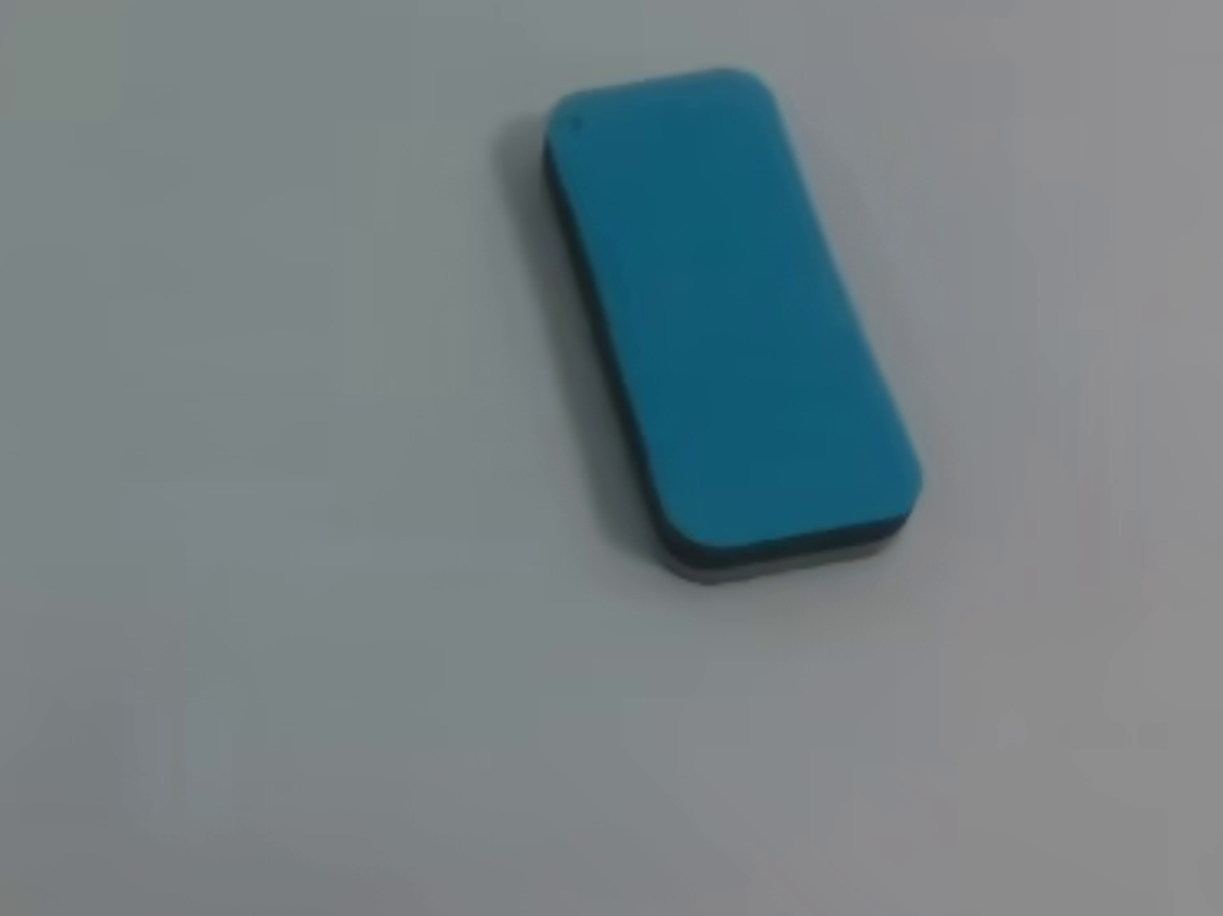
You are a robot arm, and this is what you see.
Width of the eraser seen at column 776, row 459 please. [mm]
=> 51 mm
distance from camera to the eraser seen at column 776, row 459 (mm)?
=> 382 mm
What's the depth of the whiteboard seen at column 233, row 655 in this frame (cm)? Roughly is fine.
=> 38 cm
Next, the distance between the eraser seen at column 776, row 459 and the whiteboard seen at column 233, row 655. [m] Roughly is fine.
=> 0.11 m
